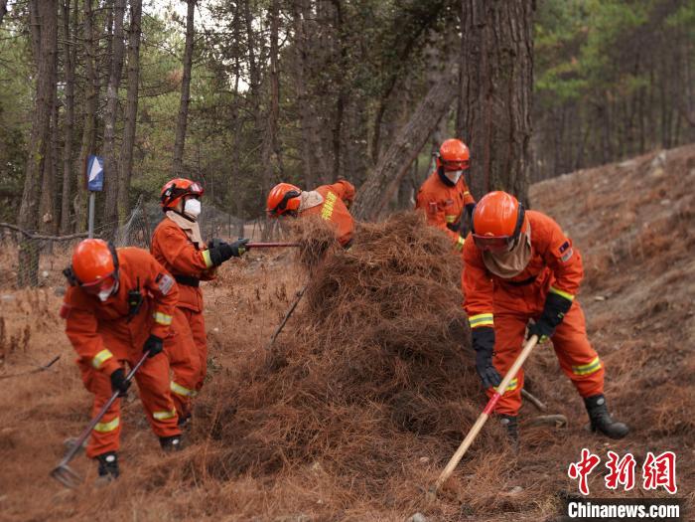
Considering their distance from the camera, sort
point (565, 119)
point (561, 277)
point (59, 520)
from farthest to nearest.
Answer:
point (565, 119)
point (561, 277)
point (59, 520)

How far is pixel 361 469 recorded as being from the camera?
404 cm

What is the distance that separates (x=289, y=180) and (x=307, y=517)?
13759 mm

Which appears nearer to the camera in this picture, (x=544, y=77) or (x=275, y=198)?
(x=275, y=198)

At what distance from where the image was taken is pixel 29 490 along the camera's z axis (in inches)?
153

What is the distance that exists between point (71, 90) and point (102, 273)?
351 inches

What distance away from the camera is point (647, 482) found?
3811 millimetres

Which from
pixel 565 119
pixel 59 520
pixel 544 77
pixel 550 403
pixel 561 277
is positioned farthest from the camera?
pixel 565 119

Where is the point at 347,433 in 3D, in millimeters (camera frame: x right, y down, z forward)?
(-3, 1138, 4285)

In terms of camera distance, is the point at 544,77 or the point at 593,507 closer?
the point at 593,507

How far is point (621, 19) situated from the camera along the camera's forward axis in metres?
23.5

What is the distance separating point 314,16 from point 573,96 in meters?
17.2

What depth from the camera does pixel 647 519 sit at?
3.32 meters

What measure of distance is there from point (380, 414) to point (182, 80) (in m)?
6.39

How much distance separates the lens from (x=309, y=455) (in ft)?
13.8

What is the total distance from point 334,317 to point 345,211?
1.17 m

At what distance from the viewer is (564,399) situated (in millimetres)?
5863

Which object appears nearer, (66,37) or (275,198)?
(275,198)

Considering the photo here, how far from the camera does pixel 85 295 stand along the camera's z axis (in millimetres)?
4102

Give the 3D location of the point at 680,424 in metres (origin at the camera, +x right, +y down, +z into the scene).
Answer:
(2.41, 1.18, 4.68)

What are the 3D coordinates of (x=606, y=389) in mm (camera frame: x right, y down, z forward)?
(2338, 1158, 5844)

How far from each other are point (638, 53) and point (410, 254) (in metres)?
25.4

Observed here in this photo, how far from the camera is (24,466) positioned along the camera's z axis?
4246 mm
